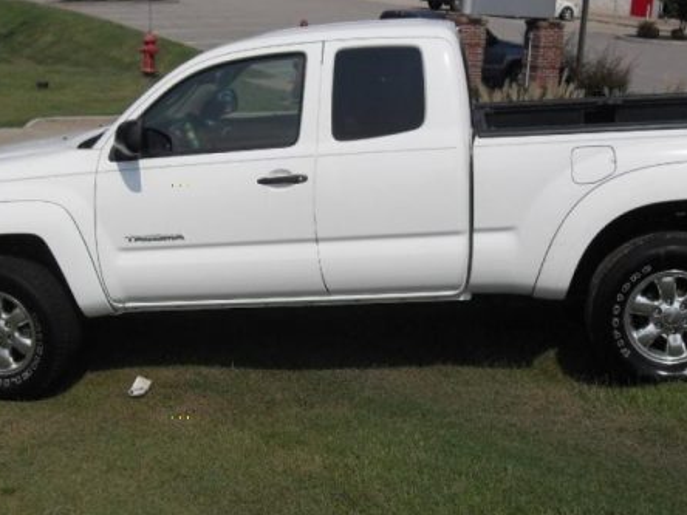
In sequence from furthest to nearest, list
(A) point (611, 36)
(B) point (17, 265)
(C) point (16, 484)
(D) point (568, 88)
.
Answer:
(A) point (611, 36)
(D) point (568, 88)
(B) point (17, 265)
(C) point (16, 484)

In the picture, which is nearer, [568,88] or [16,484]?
[16,484]

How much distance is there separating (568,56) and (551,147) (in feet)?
43.9

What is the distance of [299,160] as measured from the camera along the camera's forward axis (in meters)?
5.69

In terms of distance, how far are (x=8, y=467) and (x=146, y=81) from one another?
18.7m

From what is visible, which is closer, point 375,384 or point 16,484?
point 16,484

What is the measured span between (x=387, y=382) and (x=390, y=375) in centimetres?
12

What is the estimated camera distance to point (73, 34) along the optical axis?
34535 mm

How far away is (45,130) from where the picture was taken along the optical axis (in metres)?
15.9

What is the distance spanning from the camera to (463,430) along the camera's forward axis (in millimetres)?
5385

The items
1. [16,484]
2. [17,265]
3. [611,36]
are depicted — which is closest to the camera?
[16,484]

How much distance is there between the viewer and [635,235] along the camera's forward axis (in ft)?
19.2

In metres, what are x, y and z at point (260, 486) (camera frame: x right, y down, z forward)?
(-0.35, 0.98, 4.90)

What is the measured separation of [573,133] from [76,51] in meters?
28.4

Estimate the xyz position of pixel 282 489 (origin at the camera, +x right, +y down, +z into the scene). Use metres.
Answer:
(-0.26, 0.98, 4.86)

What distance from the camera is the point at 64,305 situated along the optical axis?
6.00 meters

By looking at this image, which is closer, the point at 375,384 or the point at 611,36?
the point at 375,384

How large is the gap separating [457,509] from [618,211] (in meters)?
1.85

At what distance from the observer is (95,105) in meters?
18.7

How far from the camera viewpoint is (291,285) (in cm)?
583

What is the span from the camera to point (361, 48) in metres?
5.84

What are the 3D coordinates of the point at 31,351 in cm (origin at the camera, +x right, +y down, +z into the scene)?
(-163, 49, 601)

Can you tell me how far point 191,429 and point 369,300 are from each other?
110cm
